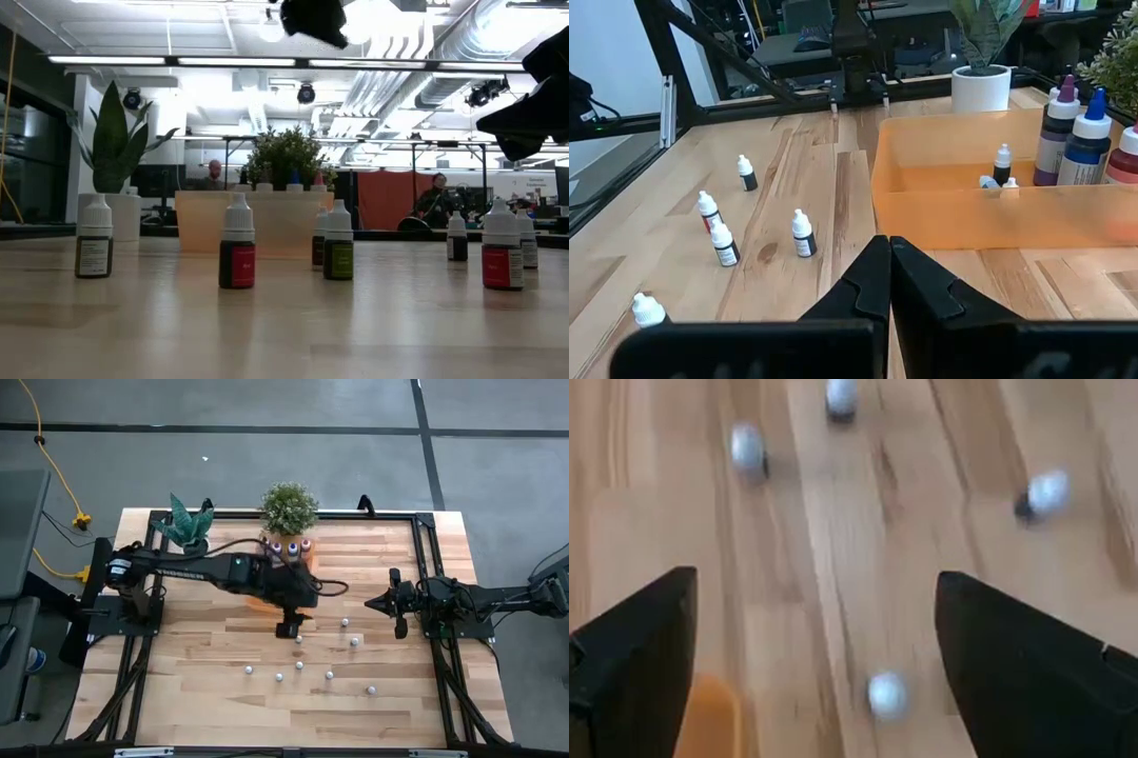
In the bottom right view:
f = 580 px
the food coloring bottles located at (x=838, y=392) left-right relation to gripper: right
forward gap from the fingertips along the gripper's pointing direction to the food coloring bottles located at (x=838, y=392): 0.225 metres
